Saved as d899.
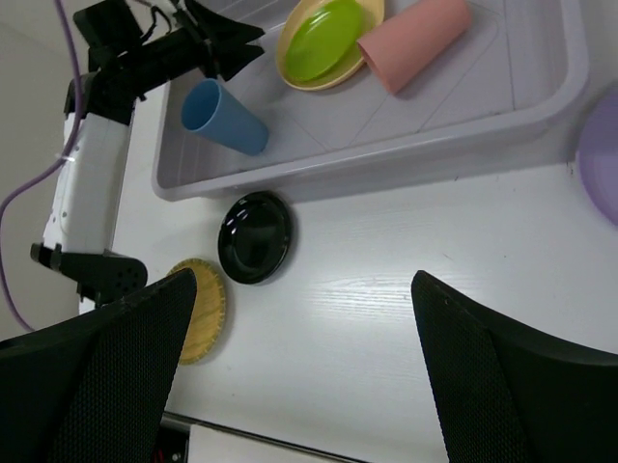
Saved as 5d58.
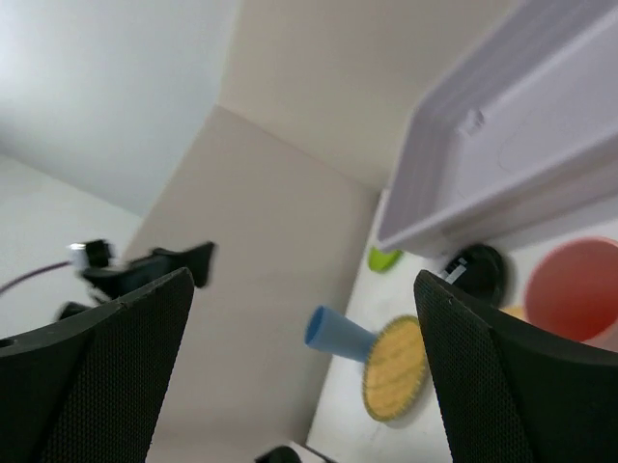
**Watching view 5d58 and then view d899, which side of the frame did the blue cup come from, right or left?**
right

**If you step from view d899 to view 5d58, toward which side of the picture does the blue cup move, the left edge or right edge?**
right edge

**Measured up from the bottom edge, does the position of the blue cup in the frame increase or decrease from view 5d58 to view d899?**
increase

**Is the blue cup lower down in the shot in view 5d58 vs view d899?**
yes

